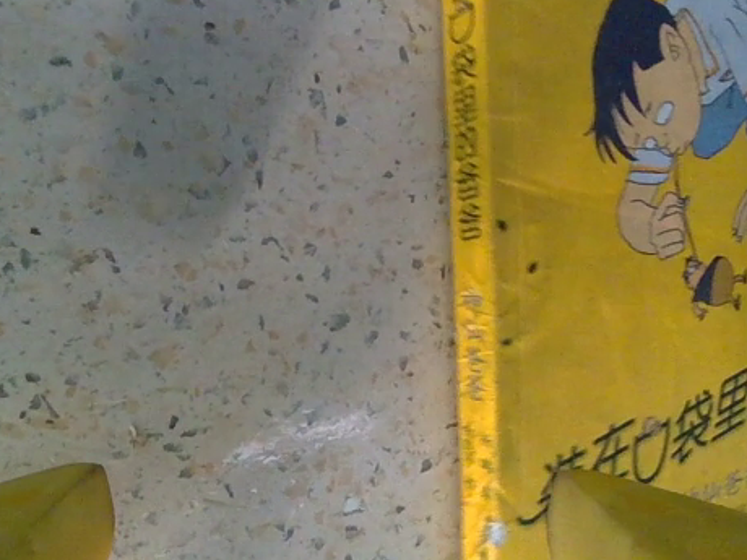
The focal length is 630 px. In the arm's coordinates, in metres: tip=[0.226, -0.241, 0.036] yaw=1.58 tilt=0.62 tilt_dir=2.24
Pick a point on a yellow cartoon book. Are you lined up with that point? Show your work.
Yellow cartoon book: at (645, 206)
Going straight down, the gripper lands at: (259, 443)
Error right in the picture ≈ 0.086 m
Error up in the picture ≈ 0.043 m
Picture right, in the arm's axes = (cos(yaw), sin(yaw)) = (cos(1.58), sin(1.58)) = (-0.009, 1.000)
Picture up, in the arm's axes = (-sin(yaw), cos(yaw)) = (-1.000, -0.009)
Move = error right × picture right + error up × picture up = 0.086 × (-0.009, 1.000) + 0.043 × (-1.000, -0.009) = (-0.044, 0.086) m
Goal = tip + move = (0.226, -0.241) + (-0.044, 0.086) = (0.182, -0.155) m
Length of the move = √((-0.044)² + 0.086²) = 0.097 m
Lined up (within 0.02 m)? 0.097 ≥ 0.02, so no
